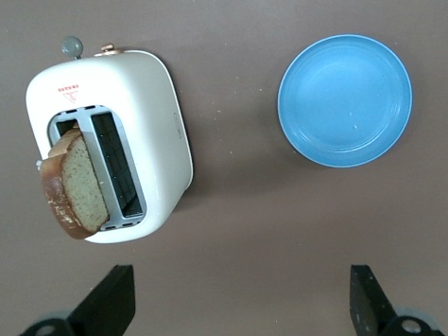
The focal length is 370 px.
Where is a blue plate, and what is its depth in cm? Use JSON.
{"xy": [344, 92], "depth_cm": 55.0}
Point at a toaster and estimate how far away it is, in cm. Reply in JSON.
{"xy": [117, 92], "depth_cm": 40.1}
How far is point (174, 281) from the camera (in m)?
0.65
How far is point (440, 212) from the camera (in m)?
0.61
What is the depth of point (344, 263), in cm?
63.3
